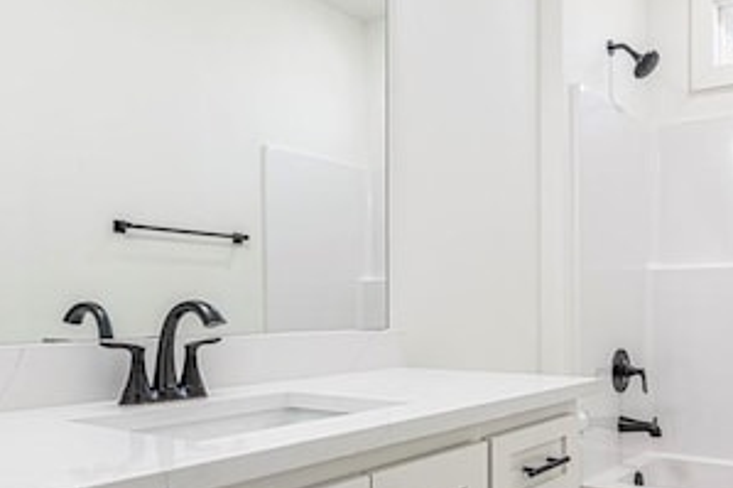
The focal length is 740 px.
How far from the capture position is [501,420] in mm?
1230

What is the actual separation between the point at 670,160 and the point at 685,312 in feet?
2.13

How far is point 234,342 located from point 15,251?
0.44 m

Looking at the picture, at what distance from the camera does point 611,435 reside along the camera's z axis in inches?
104

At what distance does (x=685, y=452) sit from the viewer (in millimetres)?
2839

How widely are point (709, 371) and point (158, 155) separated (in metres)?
2.35

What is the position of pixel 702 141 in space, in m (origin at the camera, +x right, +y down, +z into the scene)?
(1.39, -0.42, 2.98)

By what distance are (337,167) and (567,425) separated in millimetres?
770

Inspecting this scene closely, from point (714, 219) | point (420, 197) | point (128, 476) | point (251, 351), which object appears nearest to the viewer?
point (128, 476)

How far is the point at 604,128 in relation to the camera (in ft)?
8.68

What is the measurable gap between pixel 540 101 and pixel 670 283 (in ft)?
3.45

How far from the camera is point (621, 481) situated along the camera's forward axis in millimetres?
2464

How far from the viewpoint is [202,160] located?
148cm

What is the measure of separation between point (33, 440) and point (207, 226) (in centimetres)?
62

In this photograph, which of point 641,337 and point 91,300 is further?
point 641,337

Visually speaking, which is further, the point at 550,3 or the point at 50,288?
the point at 550,3

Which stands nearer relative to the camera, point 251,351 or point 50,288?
point 50,288

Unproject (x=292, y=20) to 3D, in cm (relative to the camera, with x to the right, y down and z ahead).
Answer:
(-15, -48, 169)

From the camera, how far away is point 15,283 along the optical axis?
1192 mm

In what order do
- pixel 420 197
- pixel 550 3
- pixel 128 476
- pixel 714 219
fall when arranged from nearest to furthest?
1. pixel 128 476
2. pixel 420 197
3. pixel 550 3
4. pixel 714 219

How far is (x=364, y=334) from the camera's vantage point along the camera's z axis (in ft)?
5.74

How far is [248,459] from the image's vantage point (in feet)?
2.61

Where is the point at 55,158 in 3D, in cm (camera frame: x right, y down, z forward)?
(-49, -13, 126)
